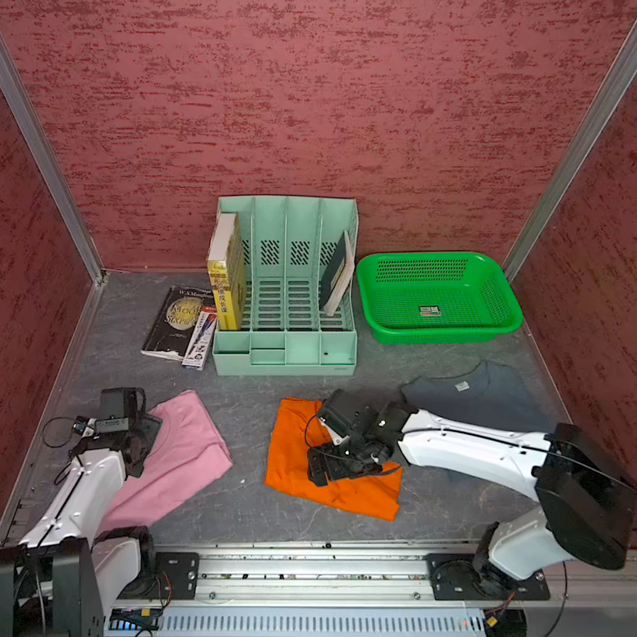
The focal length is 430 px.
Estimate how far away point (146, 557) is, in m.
0.671
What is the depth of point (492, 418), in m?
0.967
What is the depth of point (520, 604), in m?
0.734
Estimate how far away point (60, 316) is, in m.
1.085
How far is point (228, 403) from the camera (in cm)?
96.8
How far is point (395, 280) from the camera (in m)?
1.189
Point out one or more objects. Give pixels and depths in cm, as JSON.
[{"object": "green plastic basket", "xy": [407, 298], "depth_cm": 117.1}, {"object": "yellow book", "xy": [228, 274], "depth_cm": 89.7}, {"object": "mint green file organizer", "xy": [300, 274], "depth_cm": 117.2}, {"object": "black book with gold emblem", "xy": [169, 334], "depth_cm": 106.8}, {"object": "white red blue booklet", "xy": [201, 336], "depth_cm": 104.7}, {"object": "thin book in organizer", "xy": [338, 278], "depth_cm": 103.2}]
